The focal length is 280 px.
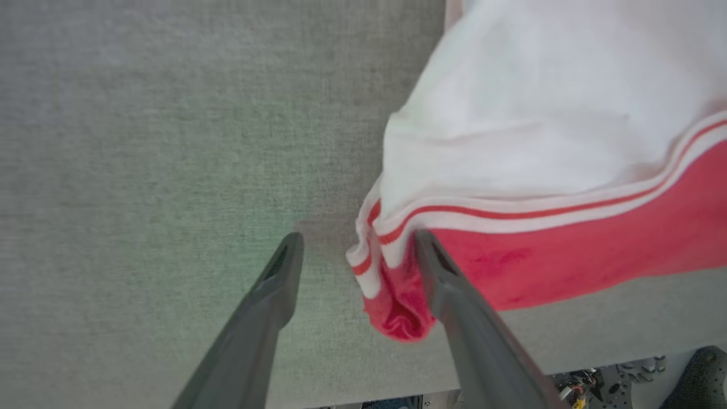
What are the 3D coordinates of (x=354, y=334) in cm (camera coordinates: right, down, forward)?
(-0.3, 7.0, 13.9)

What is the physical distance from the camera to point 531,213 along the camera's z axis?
11.2cm

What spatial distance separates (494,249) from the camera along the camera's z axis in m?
0.117

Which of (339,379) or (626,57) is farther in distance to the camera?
(339,379)

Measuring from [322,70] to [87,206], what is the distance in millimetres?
103

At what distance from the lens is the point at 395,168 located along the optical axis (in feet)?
0.315

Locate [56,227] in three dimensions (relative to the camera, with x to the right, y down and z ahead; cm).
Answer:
(-11.8, 1.3, 10.3)

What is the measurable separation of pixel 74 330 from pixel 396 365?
0.156 metres

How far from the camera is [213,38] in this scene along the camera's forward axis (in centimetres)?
8.9

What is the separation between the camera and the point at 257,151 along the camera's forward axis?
4.10 inches

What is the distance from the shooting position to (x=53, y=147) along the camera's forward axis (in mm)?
95

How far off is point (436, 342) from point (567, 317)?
7.7cm

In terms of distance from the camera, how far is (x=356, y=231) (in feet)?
0.359

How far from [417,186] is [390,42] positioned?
51 millimetres

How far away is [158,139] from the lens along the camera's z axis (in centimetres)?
9.8

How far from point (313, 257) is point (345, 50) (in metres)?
0.083

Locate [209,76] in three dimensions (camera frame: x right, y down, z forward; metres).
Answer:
(-0.051, -0.040, 0.093)

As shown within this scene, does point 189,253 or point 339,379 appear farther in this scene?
point 339,379

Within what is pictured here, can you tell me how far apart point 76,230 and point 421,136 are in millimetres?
136

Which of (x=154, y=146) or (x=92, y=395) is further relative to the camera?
(x=92, y=395)

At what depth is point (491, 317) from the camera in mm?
65
